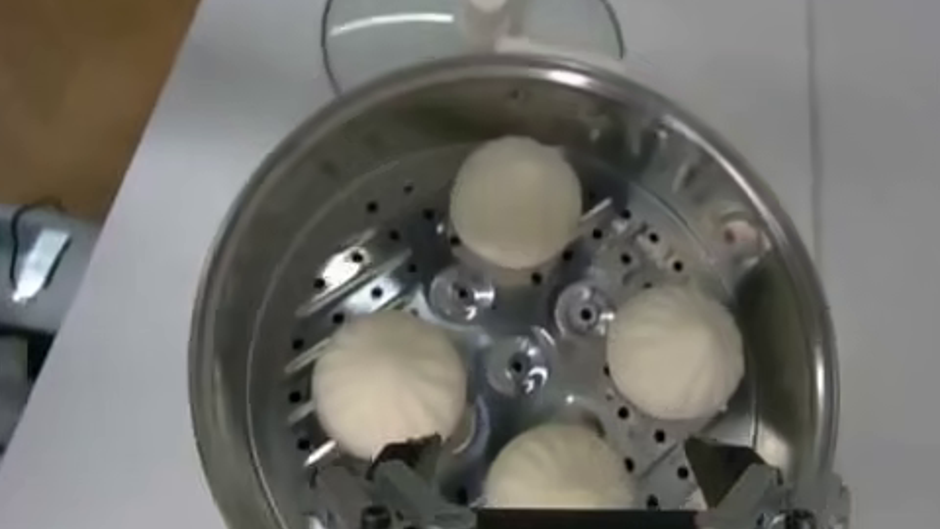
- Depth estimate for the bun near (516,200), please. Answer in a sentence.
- The range from the camera to the bun near (516,200) is 34.5 cm.
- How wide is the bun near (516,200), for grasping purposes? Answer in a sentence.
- To fit around the bun near (516,200), the fingers should spread 7.4 cm.
